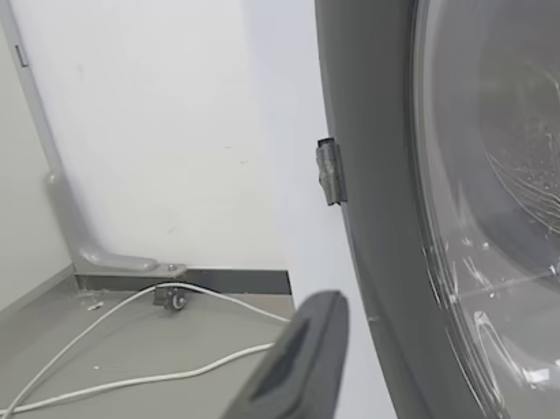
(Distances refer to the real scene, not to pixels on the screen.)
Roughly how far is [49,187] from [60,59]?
0.23 metres

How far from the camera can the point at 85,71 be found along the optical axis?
51.18 inches

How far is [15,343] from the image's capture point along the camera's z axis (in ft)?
4.35

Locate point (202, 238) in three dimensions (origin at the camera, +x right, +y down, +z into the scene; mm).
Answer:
(-137, 56, 1346)

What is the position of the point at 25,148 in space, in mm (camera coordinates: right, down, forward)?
(-421, -100, 1342)

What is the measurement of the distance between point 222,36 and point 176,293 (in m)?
0.48

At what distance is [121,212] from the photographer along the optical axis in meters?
1.39

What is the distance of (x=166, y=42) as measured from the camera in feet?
3.98

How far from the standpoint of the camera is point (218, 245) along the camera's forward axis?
52.84 inches

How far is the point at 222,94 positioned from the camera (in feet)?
3.97

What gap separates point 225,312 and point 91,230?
31.0 centimetres

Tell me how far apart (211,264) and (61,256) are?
0.27 m

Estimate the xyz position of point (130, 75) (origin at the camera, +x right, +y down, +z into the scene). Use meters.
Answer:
(-0.238, -0.222, 1.268)

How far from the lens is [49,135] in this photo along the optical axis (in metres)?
1.38

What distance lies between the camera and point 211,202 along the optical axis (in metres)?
1.30

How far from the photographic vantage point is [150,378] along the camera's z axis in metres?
1.14
